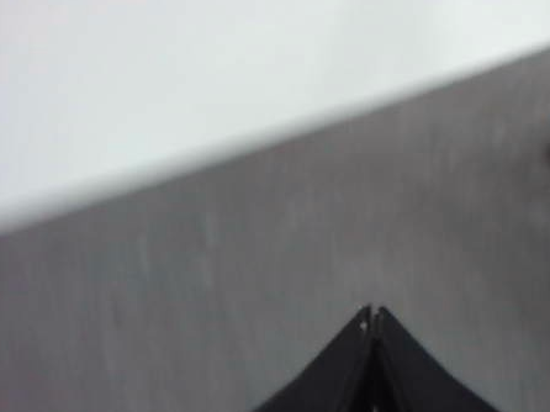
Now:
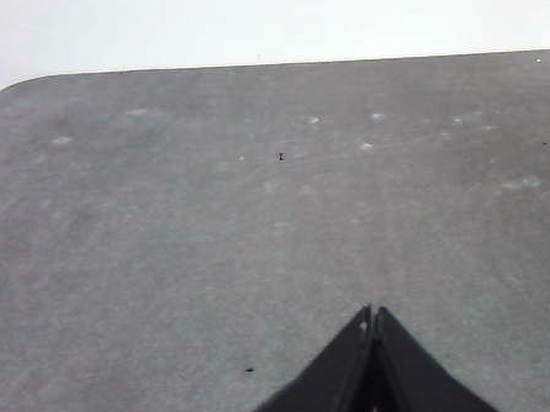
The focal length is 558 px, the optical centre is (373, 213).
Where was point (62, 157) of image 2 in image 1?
out of view
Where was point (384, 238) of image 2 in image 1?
out of view
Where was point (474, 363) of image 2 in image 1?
out of view
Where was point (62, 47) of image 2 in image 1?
out of view
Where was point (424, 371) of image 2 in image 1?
on the gripper
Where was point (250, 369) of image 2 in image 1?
out of view
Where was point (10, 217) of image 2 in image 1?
out of view
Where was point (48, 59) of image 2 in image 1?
out of view
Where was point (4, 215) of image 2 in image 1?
out of view
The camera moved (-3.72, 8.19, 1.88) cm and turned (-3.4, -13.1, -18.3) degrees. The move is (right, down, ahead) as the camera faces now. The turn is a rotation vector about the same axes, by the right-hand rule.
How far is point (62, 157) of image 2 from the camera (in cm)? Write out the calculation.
In image 1: out of view, so can't triangulate
Depth by eye ≈ 49.8 cm
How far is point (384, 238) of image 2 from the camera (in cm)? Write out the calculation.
In image 1: out of view, so can't triangulate
Depth by eye ≈ 37.8 cm
